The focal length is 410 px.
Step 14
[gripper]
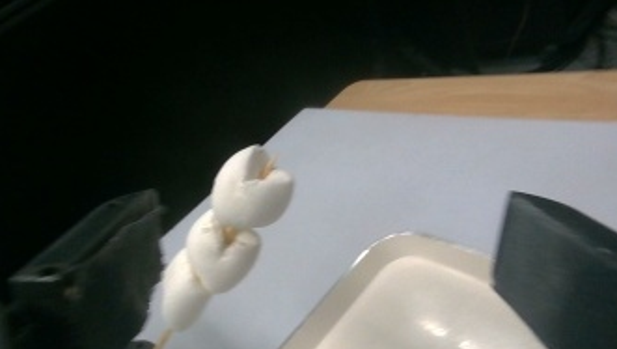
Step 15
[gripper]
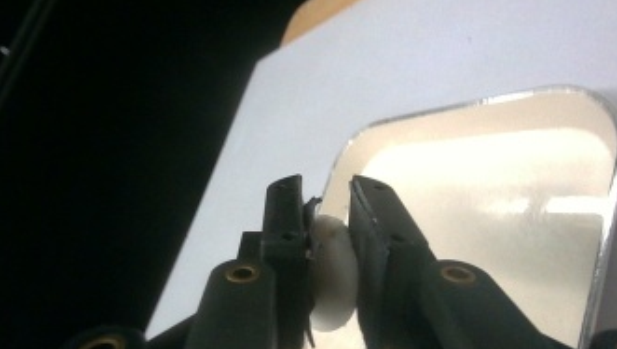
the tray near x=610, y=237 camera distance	5 inches
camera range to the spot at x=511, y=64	8 inches
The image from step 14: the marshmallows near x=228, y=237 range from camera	5 inches
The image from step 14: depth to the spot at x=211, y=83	45 inches
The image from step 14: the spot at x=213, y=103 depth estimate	46 inches
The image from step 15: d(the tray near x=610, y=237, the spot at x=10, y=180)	44 inches
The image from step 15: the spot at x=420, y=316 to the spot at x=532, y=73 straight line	6 inches
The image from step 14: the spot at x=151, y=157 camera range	43 inches
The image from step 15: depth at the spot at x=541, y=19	8 inches
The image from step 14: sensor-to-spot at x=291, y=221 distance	16 inches
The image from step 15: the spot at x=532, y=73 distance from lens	7 inches
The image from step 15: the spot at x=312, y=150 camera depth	13 inches
